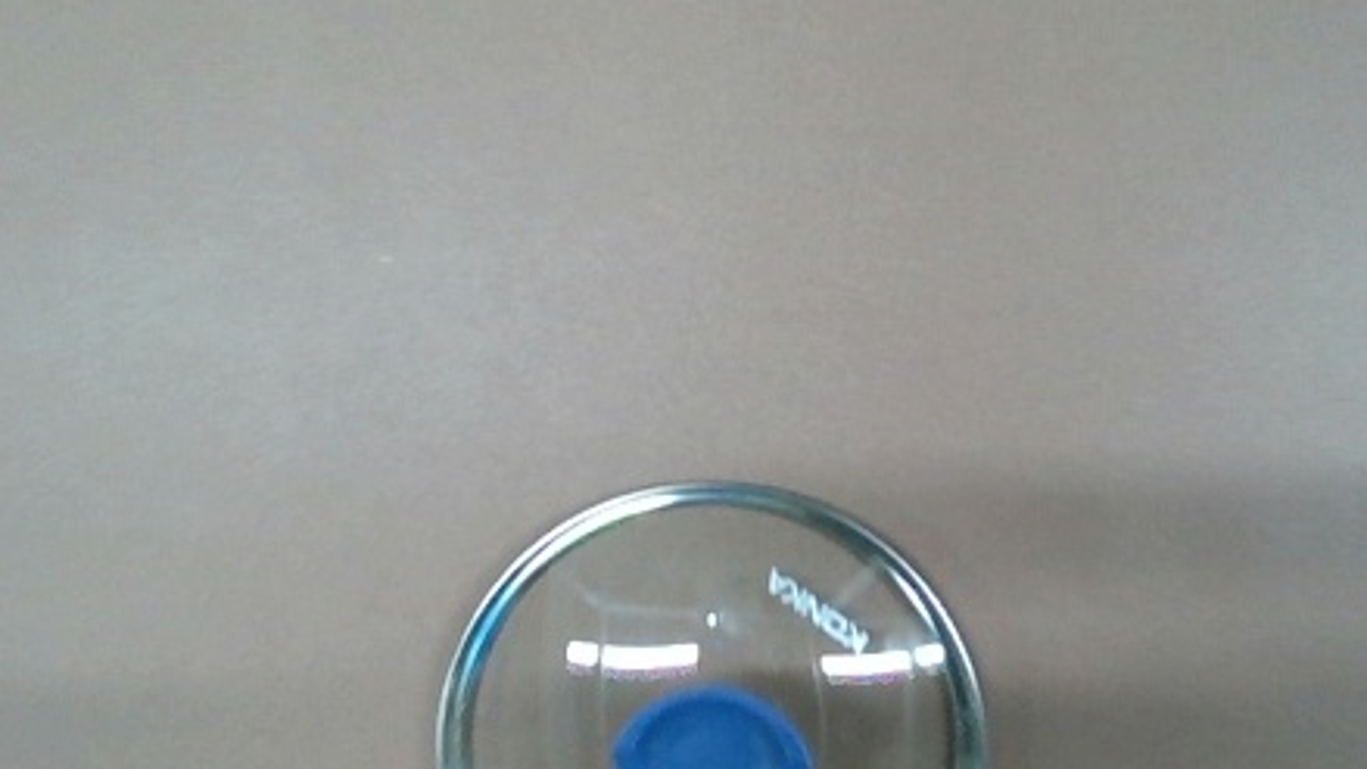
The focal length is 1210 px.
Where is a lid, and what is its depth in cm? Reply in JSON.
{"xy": [711, 720], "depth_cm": 33.1}
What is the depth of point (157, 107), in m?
0.38
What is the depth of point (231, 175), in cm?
37.6
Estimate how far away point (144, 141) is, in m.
0.38
